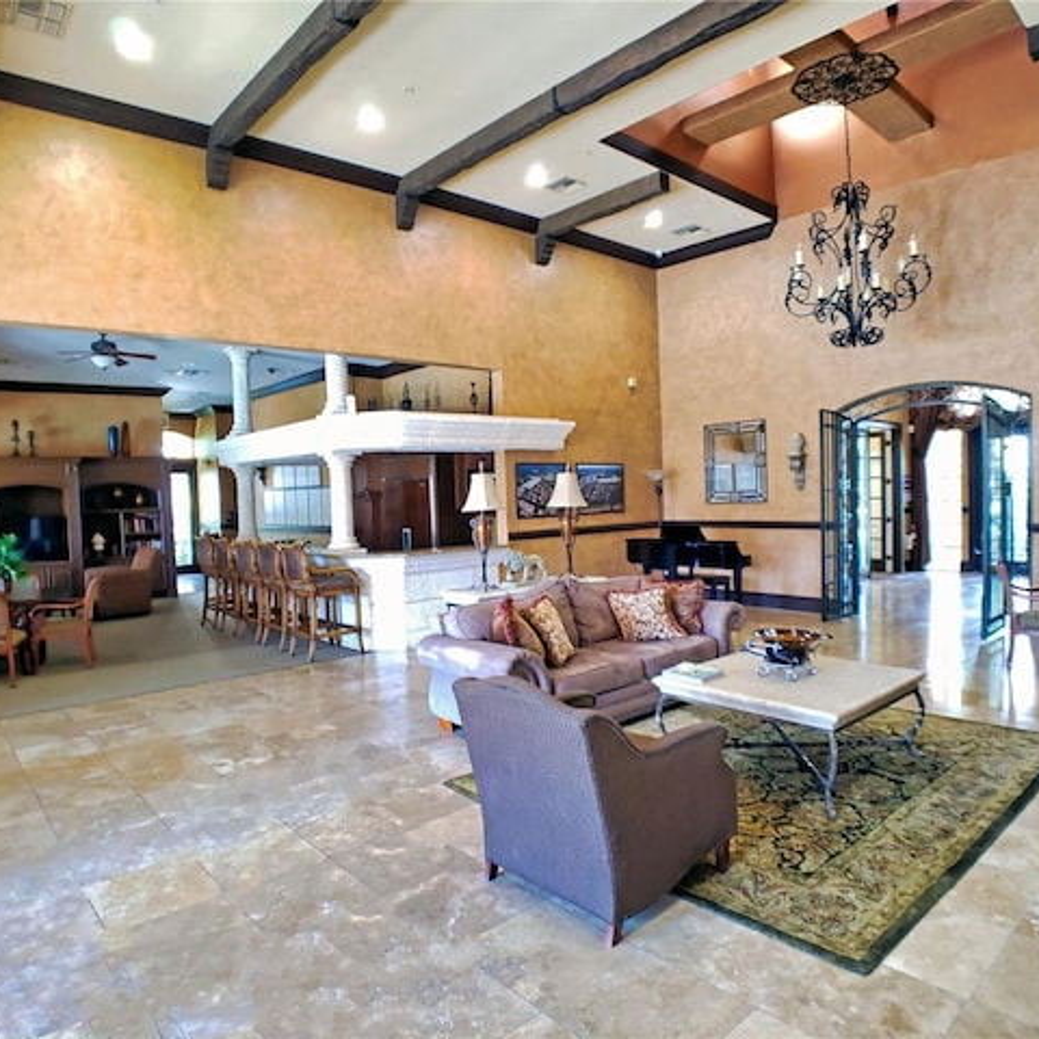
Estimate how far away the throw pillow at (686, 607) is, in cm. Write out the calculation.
Edge pixels: (689, 580), (689, 635)
Actual span ≈ 39.7 cm
Span in pixels = 635 - 580 = 55 px
Focal length ≈ 770 px
Depth = focal length × actual span / span in pixels = 770 × 39.7 / 55 = 555.8 cm
